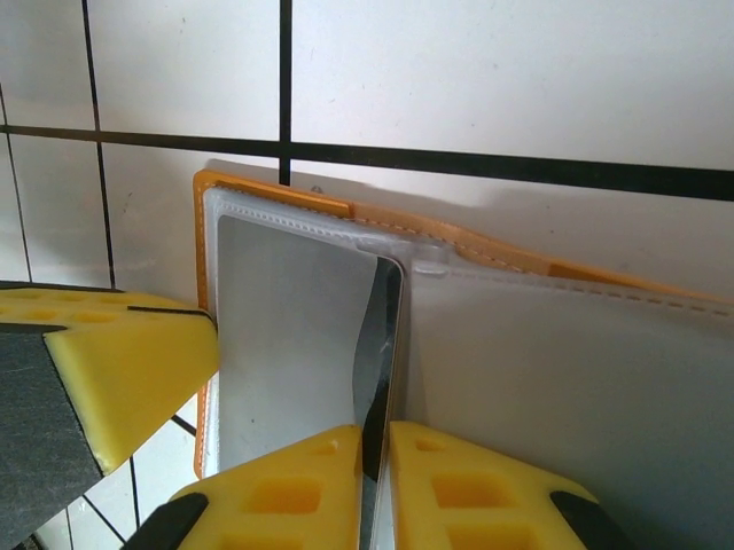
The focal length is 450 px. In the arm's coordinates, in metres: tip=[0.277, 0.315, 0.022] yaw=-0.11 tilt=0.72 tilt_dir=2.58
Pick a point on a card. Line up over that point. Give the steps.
Card: at (303, 345)
Going straight down, the gripper lands at: (379, 445)
Offset right in the picture ≈ -0.021 m
Offset up in the picture ≈ 0.018 m
Picture right, in the arm's axes = (cos(yaw), sin(yaw)) = (cos(-0.11), sin(-0.11)) = (0.994, -0.110)
Picture up, in the arm's axes = (-sin(yaw), cos(yaw)) = (0.110, 0.994)
Move = offset right * picture right + offset up * picture up = -0.021 * (0.994, -0.110) + 0.018 * (0.110, 0.994) = (-0.019, 0.020) m
New position = tip + move = (0.277, 0.315) + (-0.019, 0.020) = (0.258, 0.335) m
Distance to move = sqrt((-0.019)^2 + 0.020^2) = 0.028 m
Lined up before moving (within 0.02 m)? 0.028 >= 0.02, so no
